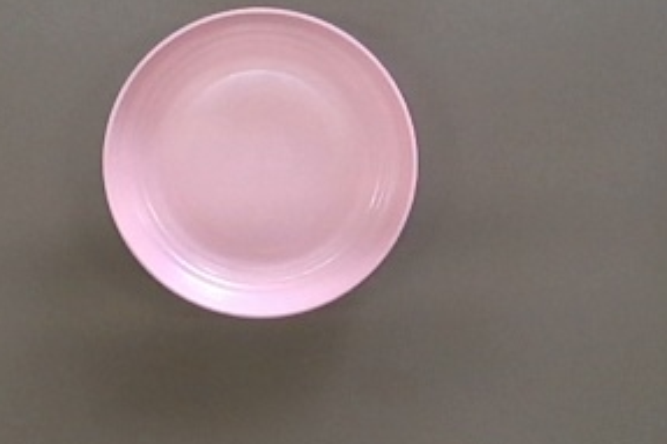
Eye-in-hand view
**Question:** need width of the pink plate near (x=259, y=161)
A rough figure will do.
**Answer:** 199mm

**Question:** How far back from the lens is the pink plate near (x=259, y=161)? A rough figure will do.
**Answer:** 589mm

